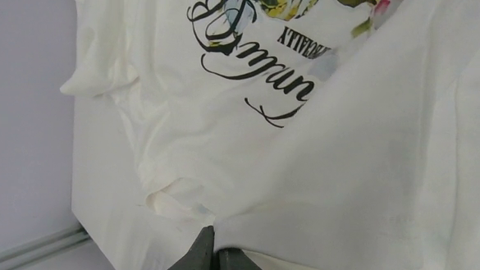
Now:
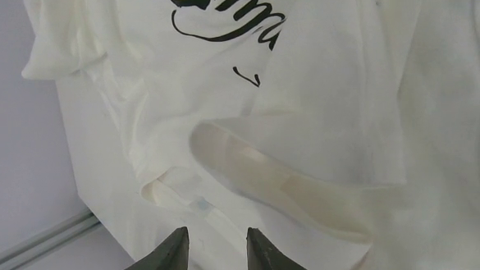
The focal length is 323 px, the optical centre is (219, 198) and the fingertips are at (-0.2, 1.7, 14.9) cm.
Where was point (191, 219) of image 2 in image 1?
[188, 225]
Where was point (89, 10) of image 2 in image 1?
[129, 46]
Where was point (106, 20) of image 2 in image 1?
[143, 55]
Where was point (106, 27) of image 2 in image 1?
[142, 60]
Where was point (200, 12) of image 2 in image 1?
[224, 57]
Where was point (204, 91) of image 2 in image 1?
[218, 115]
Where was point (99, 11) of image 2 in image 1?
[139, 47]
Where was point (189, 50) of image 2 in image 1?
[211, 84]
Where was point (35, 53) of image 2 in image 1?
[77, 73]
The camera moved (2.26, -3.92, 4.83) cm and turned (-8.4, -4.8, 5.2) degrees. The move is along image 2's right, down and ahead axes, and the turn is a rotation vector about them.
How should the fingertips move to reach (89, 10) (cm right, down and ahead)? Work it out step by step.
In image 1: (129, 46)
Lens distortion: small
Corrected for the turn = (129, 46) rotated by (8.4, 4.8, -5.2) degrees = (135, -4)
Disparity in x = 135 - 89 = 46 px
Pixels from centre = 135 - 219 = -84 px
Depth = (focal length × move right - pixels from centre × move ahead) / disparity = (323 × 2.26 - (-84) × 4.83) / 46 = (729.98 - (-405.72)) / 46 = 1135.7 / 46 = 24.7 cm
Right of the camera ≈ -10.2 cm
Down from the camera ≈ -14.5 cm
Offset = (right, down, depth) - fingertips = (-10.2, -14.5, 24.7) - (-0.2, 1.7, 14.9) = (-10.0, -16.2, 9.8) cm
Would closing now pinch that exact spot? no
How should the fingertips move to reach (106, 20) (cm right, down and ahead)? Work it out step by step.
In image 1: (143, 55)
Lens distortion: small
Corrected for the turn = (143, 55) rotated by (8.4, 4.8, -5.2) degrees = (151, 4)
Disparity in x = 151 - 106 = 45 px
Pixels from centre = 151 - 219 = -68 px
Depth = (focal length × move right - pixels from centre × move ahead) / disparity = (323 × 2.26 - (-68) × 4.83) / 45 = (729.98 - (-328.44)) / 45 = 1058.42 / 45 = 23.5 cm
Right of the camera ≈ -8.4 cm
Down from the camera ≈ -13.0 cm
Offset = (right, down, depth) - fingertips = (-8.4, -13.0, 23.5) - (-0.2, 1.7, 14.9) = (-8.2, -14.7, 8.6) cm
Would closing now pinch that exact spot? no
